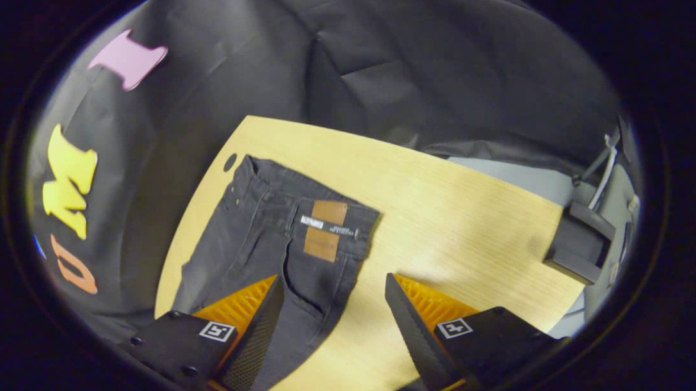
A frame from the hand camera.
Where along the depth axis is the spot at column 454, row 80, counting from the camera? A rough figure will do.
57 cm
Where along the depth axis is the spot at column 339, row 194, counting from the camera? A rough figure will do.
21 cm
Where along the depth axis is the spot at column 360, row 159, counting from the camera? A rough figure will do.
23 cm
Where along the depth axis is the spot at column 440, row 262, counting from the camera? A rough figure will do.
15 cm
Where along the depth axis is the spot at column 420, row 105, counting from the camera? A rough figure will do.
77 cm
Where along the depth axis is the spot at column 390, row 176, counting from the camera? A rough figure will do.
20 cm
